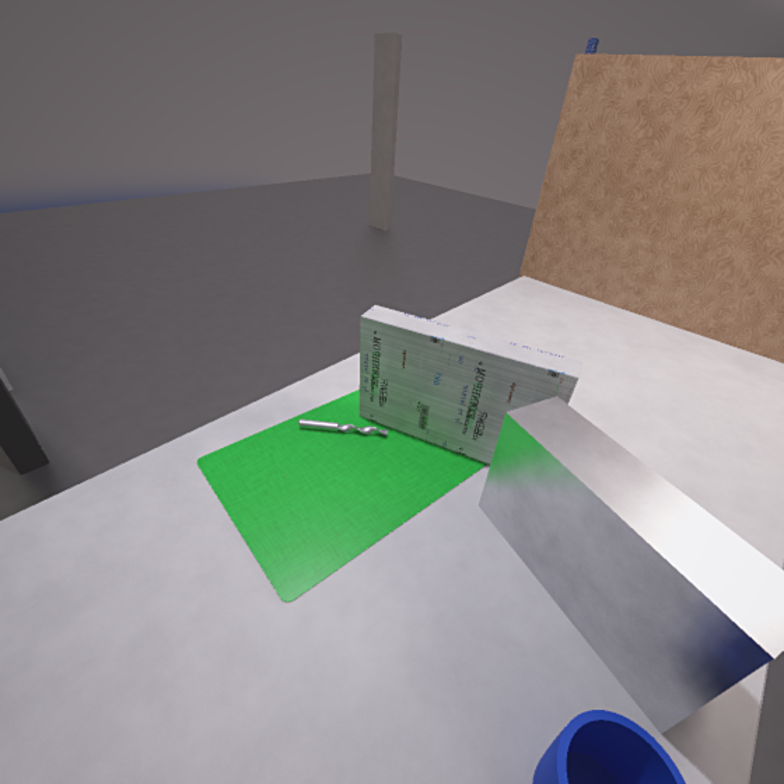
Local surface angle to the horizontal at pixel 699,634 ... 90 degrees
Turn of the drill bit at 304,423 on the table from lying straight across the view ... 5 degrees
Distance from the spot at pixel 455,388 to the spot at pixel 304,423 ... 194 mm
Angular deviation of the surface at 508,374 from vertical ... 0 degrees
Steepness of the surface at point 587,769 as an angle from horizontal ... 0 degrees
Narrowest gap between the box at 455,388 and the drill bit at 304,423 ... 10 mm
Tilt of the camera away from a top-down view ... 53 degrees
